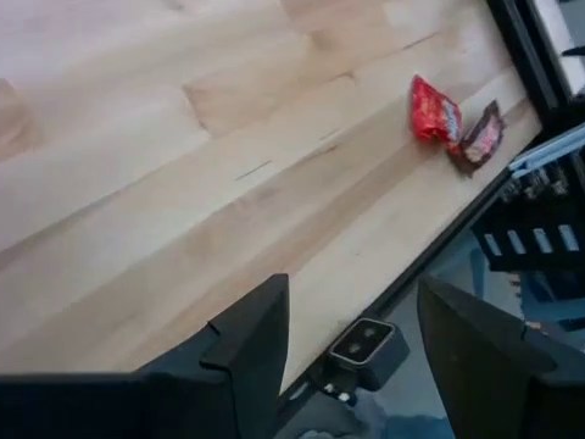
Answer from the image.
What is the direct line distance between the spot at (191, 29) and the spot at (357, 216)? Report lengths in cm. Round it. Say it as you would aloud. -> Twenty centimetres
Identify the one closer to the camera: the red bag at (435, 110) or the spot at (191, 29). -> The spot at (191, 29)
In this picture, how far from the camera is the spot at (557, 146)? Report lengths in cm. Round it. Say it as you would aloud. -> Forty-six centimetres
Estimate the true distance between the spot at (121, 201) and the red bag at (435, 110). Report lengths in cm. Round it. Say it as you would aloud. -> Thirty-one centimetres
